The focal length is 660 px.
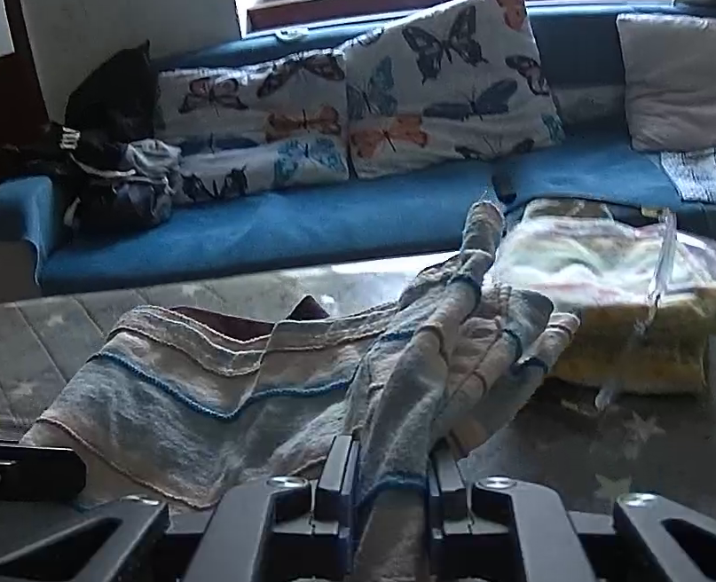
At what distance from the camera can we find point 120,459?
22.4 cm

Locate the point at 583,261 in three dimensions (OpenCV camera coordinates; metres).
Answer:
(0.160, -0.021, 0.456)

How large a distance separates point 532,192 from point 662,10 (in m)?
0.82

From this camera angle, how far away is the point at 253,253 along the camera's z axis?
1.41 m

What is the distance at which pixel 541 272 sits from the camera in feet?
1.43

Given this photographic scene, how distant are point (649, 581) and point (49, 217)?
166.6 centimetres

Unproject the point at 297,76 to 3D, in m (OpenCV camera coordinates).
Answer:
(-0.171, -0.596, 1.788)

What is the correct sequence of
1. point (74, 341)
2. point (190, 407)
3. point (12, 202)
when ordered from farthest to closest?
point (12, 202), point (74, 341), point (190, 407)

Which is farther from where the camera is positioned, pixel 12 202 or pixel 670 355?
pixel 12 202

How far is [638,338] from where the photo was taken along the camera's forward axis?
1.187 feet

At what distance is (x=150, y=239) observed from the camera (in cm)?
155.4

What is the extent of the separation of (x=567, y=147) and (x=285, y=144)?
758 mm

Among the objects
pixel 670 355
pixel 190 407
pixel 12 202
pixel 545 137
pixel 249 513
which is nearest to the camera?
pixel 249 513

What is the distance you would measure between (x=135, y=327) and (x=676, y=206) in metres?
1.30

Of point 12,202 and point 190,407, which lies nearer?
point 190,407

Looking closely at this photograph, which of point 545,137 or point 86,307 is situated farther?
point 545,137

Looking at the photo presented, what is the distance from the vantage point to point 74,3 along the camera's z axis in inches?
75.67

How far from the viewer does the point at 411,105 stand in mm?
1756

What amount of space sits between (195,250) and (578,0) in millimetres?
1372

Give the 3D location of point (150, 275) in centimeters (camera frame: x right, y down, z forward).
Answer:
(-45.8, -3.5, 142.1)

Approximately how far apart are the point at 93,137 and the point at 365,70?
0.76 m

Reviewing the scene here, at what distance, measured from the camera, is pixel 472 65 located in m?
1.71

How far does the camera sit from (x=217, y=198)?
5.631 feet
